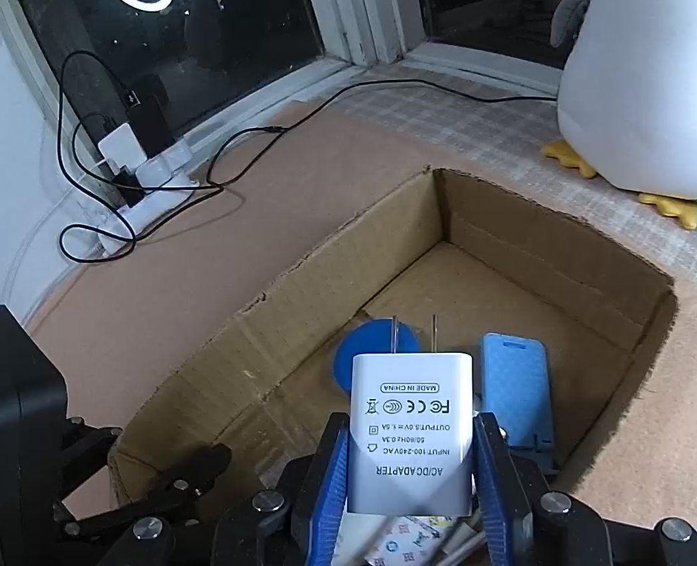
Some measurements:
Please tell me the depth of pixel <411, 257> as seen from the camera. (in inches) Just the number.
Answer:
11
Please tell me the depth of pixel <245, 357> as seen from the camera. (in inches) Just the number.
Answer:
9
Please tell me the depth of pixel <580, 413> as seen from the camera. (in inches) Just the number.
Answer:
7
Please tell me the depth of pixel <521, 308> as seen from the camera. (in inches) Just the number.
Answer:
9
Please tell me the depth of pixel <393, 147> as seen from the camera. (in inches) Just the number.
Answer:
15
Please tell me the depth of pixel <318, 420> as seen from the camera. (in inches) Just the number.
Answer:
9
